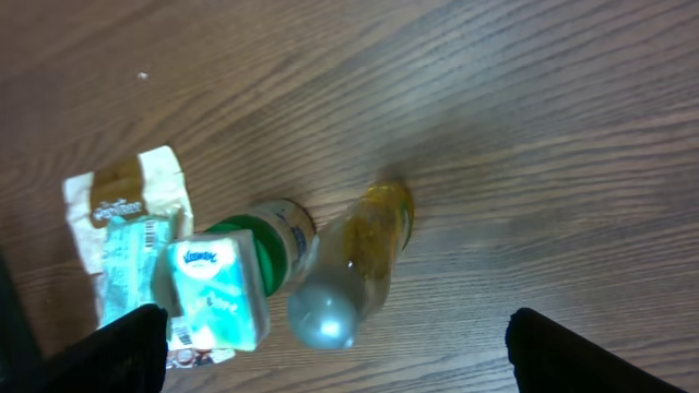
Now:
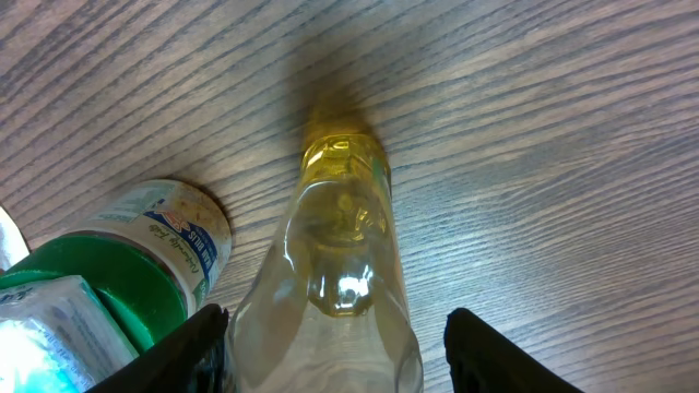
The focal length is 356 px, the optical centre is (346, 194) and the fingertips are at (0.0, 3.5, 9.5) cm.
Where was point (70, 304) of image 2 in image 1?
[246, 241]
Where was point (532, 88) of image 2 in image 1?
[517, 178]
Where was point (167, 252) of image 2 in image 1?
[285, 235]
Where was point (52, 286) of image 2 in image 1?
[239, 232]
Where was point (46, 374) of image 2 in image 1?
[232, 266]
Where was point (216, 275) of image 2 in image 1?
[303, 259]
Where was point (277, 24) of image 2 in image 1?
[368, 123]
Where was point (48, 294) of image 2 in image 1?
[238, 234]
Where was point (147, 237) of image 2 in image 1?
[277, 225]
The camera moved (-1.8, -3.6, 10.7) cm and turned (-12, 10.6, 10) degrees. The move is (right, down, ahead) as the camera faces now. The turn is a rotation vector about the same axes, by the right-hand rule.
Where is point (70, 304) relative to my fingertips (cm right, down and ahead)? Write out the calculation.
Same point in image 1: (246, 241)
Lens distortion: small
Without the rotation = (246, 241) rotated by (12, -10.6, -10) degrees = (176, 191)
Parallax in y = 191 − 304 = -113 px
Pixels from centre = 191 − 194 = -3 px
Depth = (focal length × move down − pixels from centre × move ahead) / parallax = (356 × (-3.6) − (-3) × 10.7) / (-113) = (-1281.6 − (-32.1)) / (-113) = -1249.5 / (-113) = 11.1 cm
Right of the camera = (x − centre x) × depth / focal length = (70 − 346) × 11.1 / 356 = -8.6 cm
Down from the camera = (y − centre y) × depth / focal length = (304 − 194) × 11.1 / 356 = 3.4 cm
Offset = (right, down, depth) − fingertips = (-8.6, 3.4, 11.1) − (0.0, 3.5, 9.5) = (-8.6, -0.1, 1.6) cm
Between the fingers? no
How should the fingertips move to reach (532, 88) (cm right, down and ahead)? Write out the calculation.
Same point in image 1: (517, 178)
Lens distortion: small
Without the rotation = (517, 178) rotated by (12, -10.6, -10) degrees = (435, 82)
Parallax in x = 435 − 532 = -97 px
Pixels from centre = 435 − 346 = 89 px
Depth = (focal length × move right − pixels from centre × move ahead) / parallax = (356 × (-1.8) − 89 × 10.7) / (-97) = (-640.8 − 952.3) / (-97) = -1593.1 / (-97) = 16.4 cm
Right of the camera = (x − centre x) × depth / focal length = (532 − 346) × 16.4 / 356 = 8.6 cm
Down from the camera = (y − centre y) × depth / focal length = (88 − 194) × 16.4 / 356 = -4.9 cm
Offset = (right, down, depth) − fingertips = (8.6, -4.9, 16.4) − (0.0, 3.5, 9.5) = (8.6, -8.4, 6.9) cm
Between the fingers? no
